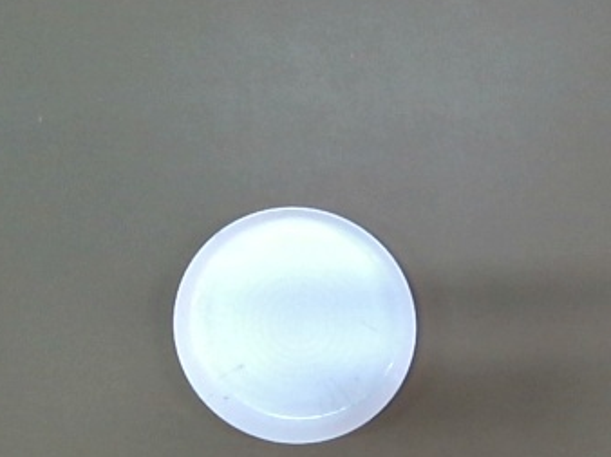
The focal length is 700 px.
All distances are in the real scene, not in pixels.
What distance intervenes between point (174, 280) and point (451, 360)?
0.735 ft

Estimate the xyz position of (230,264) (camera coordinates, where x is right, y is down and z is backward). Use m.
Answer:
(-0.056, 0.028, -0.549)

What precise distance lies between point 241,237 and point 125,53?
0.16m

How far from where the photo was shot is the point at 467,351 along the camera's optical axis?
53.3 centimetres

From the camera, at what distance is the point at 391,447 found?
1.795ft

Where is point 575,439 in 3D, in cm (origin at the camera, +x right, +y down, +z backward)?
(21.5, 16.9, -52.5)

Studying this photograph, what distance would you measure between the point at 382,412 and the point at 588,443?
0.17 metres

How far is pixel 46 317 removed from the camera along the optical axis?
0.58 metres

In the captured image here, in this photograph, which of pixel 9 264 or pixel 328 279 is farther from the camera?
pixel 9 264

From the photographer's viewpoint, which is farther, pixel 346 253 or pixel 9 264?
pixel 9 264

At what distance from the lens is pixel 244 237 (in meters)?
0.54

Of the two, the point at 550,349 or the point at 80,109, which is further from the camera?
the point at 80,109

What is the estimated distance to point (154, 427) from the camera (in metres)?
0.57

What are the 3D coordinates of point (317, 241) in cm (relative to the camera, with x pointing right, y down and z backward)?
(1.0, 1.0, -53.9)

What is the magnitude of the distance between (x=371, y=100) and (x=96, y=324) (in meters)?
0.28

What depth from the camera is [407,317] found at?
524 millimetres

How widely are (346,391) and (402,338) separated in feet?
0.21

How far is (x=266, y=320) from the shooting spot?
0.55 m

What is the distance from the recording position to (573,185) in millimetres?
512

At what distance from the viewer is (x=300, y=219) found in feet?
1.75

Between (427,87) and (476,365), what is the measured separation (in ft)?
0.71
